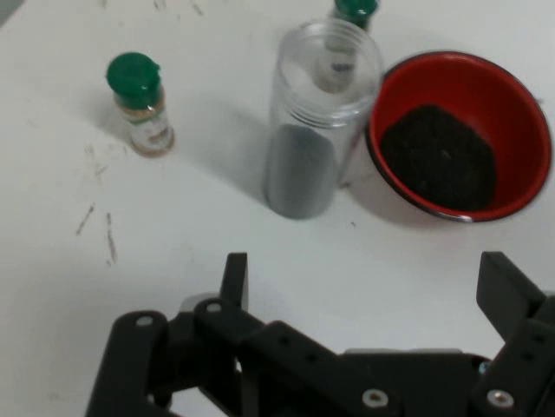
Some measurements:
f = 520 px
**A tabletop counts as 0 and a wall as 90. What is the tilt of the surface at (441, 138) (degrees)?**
23 degrees

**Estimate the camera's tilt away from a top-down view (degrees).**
21 degrees

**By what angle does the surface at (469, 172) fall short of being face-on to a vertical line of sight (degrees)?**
24 degrees

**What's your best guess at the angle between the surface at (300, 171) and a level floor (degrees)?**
90 degrees

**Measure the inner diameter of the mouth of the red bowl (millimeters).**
143 millimeters

